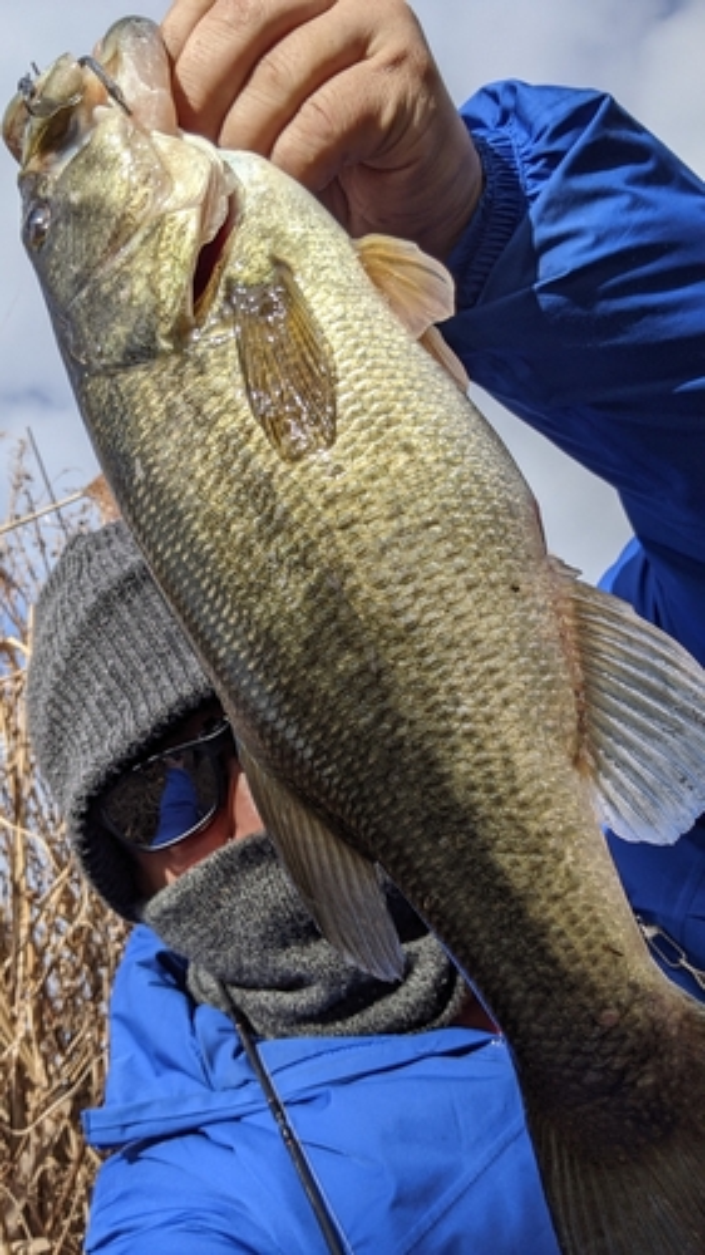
What distance is the gray neck gaiter from the camera at (m)? 0.771 meters
distance camera the gray knit beanie
Measure in m. 0.826 meters
Which sits in front relative to the camera, the sunglasses or the spot at pixel (588, 332)? the spot at pixel (588, 332)
The spot at pixel (53, 264) is how far from the camera (m)? 0.562 meters
Where along the depth axis is the spot at pixel (237, 520), counting from the camera (m)? 0.503 meters
Please report the distance between the lens and the spot at pixel (623, 272). Measure in m. 0.606 meters
